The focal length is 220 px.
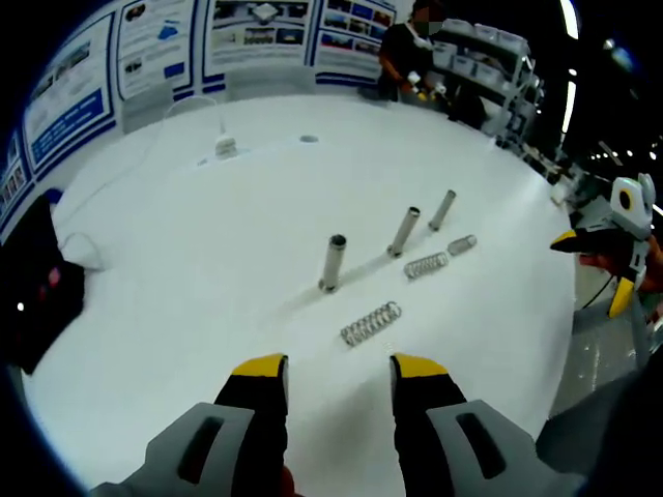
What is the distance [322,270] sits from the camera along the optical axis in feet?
0.655

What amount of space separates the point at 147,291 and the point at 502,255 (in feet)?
1.460

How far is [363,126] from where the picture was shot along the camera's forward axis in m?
0.523

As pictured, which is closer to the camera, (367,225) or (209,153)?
(367,225)

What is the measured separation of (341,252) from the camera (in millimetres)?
148

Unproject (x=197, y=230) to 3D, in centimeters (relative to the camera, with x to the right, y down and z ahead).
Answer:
(-15.2, -2.6, 20.8)

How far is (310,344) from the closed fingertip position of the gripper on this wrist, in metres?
0.045

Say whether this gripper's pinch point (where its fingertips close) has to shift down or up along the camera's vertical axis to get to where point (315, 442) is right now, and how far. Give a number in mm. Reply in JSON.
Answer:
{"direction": "down", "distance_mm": 67}

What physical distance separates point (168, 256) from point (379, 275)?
21.7 centimetres

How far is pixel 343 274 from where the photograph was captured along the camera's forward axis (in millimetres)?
200

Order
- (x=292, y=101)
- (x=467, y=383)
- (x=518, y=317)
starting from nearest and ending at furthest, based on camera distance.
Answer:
1. (x=467, y=383)
2. (x=518, y=317)
3. (x=292, y=101)

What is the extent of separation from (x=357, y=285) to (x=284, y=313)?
0.069 m

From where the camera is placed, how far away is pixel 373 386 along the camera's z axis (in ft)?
0.452

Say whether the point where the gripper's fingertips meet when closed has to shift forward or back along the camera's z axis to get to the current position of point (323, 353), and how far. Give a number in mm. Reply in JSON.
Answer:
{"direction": "forward", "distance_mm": 35}

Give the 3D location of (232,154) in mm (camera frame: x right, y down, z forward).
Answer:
(-173, -167, 316)

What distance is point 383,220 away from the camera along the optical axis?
0.856 feet

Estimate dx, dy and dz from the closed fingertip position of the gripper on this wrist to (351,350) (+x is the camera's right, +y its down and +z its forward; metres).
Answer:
(0.009, 0.015, 0.039)

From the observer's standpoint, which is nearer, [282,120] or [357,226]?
[357,226]

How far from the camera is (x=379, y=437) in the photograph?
111 millimetres

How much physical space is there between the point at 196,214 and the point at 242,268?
10.8 centimetres

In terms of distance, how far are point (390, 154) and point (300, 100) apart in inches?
21.42

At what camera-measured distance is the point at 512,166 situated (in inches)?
28.28

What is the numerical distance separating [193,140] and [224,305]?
0.433m

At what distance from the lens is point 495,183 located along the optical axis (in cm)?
45.9

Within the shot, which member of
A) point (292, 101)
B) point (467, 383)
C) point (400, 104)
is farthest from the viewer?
point (400, 104)

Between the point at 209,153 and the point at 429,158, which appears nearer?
the point at 209,153

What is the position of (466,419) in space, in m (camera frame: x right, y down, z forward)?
(0.045, 0.057, 0.049)
